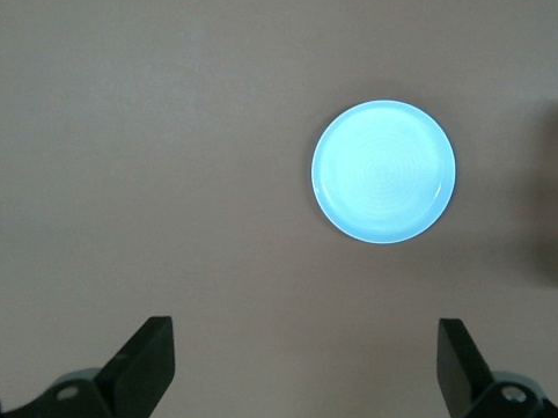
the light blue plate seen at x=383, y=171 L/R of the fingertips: right
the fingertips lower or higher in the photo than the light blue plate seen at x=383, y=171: lower
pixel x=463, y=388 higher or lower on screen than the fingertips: lower
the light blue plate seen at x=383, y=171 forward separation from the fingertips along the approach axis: 434 millimetres
